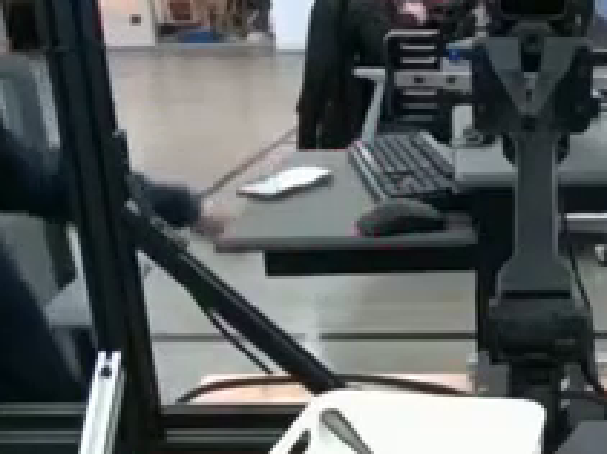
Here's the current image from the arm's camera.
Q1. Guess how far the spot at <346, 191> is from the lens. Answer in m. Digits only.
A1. 1.49

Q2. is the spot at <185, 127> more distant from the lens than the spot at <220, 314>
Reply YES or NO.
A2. YES

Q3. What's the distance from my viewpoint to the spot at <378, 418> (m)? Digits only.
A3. 0.78

